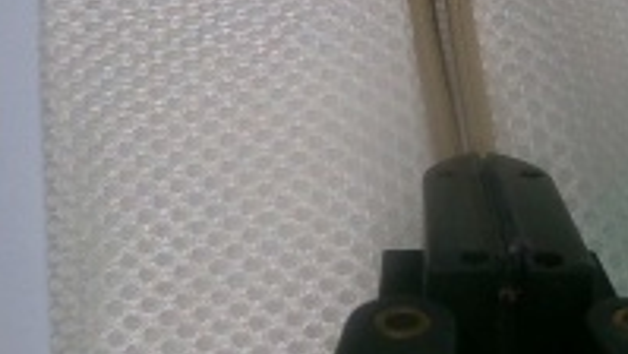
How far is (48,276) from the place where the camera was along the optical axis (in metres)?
0.145

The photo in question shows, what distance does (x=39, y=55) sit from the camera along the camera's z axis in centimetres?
15.3

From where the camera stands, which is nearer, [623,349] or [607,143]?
[623,349]

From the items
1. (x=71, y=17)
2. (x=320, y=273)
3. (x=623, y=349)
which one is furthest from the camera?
(x=71, y=17)

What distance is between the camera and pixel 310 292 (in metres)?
0.128

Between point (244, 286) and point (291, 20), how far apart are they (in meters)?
0.056

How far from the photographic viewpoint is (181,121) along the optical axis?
14.5cm

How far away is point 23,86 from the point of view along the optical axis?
15.3 cm

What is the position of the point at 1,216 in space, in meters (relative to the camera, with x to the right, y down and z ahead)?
(-0.062, 0.008, 0.148)

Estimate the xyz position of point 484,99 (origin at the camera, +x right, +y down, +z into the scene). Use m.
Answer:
(0.034, -0.015, 0.132)

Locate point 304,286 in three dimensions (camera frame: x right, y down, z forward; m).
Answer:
(-0.001, 0.021, 0.132)

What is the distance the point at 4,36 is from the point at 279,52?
2.30 inches

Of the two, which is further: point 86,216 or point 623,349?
point 86,216

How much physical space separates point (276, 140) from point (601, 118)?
0.068m

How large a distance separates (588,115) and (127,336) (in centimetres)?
10.3

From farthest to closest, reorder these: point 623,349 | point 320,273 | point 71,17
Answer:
point 71,17 > point 320,273 > point 623,349

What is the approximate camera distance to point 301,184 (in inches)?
5.52

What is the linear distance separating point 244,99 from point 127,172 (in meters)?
0.027

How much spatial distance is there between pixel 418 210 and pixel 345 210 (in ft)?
0.052

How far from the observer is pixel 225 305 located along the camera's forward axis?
0.441 feet

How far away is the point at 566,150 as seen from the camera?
0.448ft

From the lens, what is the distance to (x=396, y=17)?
14.6 cm

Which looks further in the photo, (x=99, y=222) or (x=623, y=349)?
(x=99, y=222)
